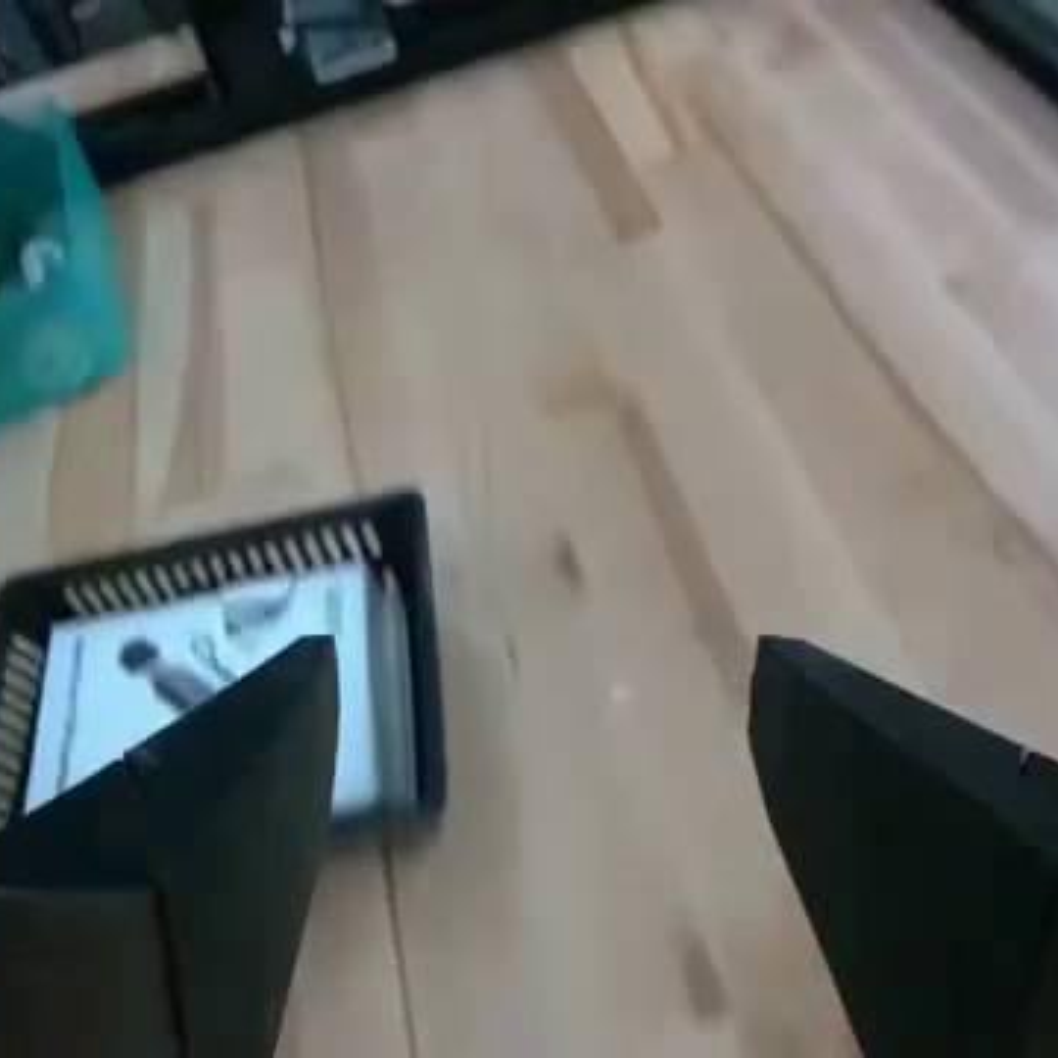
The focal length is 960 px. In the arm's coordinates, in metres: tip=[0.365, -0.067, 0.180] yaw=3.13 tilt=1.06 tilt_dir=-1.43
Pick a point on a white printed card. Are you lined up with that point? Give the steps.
White printed card: at (210, 636)
Where the gripper would land if lowered straight down: (703, 1025)
Error right in the image ≈ -0.142 m
Error up in the image ≈ 0.117 m
Image right, in the arm's axes = (cos(yaw), sin(yaw)) = (cos(3.13), sin(3.13)) = (-1.000, 0.012)
Image up, in the arm's axes = (-sin(yaw), cos(yaw)) = (-0.012, -1.000)
Move = error right * image right + error up * image up = -0.142 * (-1.000, 0.012) + 0.117 * (-0.012, -1.000) = (0.141, -0.119) m
Target = tip + move = (0.365, -0.067) + (0.141, -0.119) = (0.506, -0.186) m
Length of the move = sqrt(0.141^2 + (-0.119)^2) = 0.185 m
Lined up (within 0.02 m)? 0.185 >= 0.02, so no
